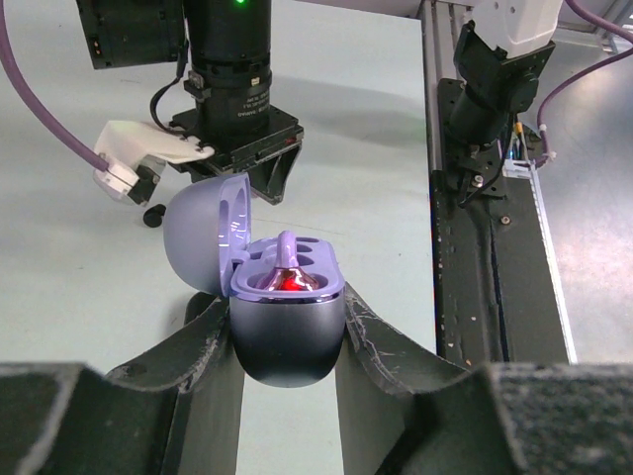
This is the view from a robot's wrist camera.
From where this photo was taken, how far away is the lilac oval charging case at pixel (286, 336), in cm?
9 cm from the camera.
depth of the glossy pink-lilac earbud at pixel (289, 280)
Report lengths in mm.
The camera is 94 mm from the glossy pink-lilac earbud at pixel (289, 280).
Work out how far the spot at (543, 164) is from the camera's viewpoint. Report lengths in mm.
Approximately 541 mm.
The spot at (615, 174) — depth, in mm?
Approximately 550 mm.
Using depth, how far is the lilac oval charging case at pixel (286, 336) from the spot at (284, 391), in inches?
roughly 11 in
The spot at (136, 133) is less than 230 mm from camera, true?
no
